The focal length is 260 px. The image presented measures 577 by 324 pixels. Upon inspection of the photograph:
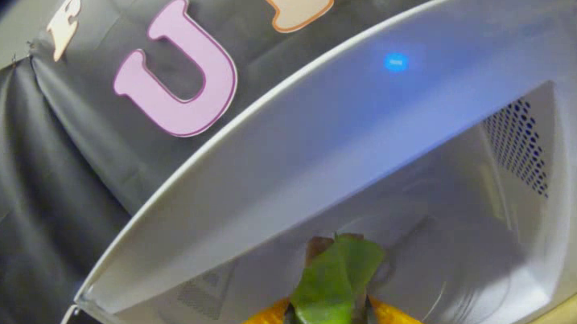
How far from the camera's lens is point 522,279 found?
0.110 m

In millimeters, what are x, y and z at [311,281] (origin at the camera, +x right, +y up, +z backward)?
(11, -69, -119)

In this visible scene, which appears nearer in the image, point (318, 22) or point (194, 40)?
point (318, 22)

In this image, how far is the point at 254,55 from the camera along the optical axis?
1.434 feet

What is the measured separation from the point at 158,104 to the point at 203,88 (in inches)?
4.85

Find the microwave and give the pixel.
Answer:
[422, 137]

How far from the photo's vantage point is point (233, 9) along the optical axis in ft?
1.288

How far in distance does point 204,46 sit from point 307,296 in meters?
0.500

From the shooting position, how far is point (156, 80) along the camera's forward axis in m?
0.489

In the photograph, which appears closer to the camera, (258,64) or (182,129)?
(258,64)

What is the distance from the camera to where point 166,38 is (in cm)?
43.7

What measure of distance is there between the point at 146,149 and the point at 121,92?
0.180 metres

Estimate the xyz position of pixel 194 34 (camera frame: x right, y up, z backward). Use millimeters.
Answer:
(-193, 289, -427)

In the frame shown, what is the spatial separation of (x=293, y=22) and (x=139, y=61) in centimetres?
34.9

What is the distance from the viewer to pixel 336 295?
10.7 centimetres

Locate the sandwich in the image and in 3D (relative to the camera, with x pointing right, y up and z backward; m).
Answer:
(326, 322), at (0.014, -0.080, -0.093)

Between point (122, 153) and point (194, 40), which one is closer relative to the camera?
point (194, 40)

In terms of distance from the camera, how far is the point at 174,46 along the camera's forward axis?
1.459 feet

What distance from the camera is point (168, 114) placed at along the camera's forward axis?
52.6 centimetres
